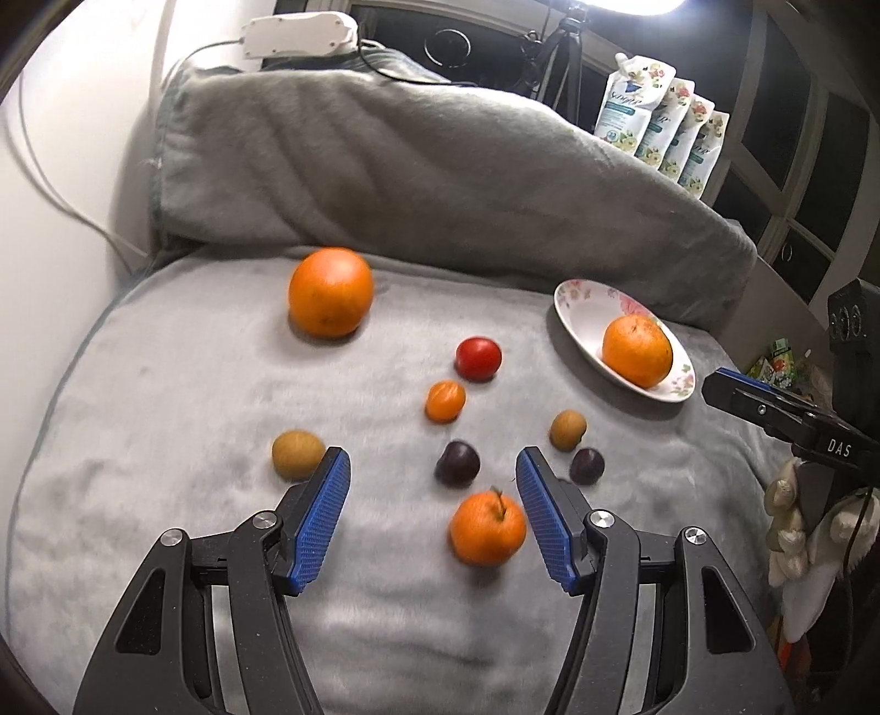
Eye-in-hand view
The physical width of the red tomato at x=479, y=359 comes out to 3.3 centimetres.
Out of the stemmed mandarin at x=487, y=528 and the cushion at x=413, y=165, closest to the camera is the stemmed mandarin.
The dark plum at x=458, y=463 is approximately 2.3 centimetres in width.
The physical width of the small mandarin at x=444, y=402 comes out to 2.3 centimetres.
